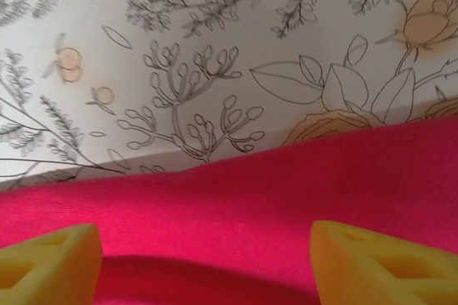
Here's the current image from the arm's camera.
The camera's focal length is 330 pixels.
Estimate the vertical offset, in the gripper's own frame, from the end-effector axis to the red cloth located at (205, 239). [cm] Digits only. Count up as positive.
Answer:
-2.1
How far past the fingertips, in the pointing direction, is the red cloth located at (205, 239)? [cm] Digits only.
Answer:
1.9
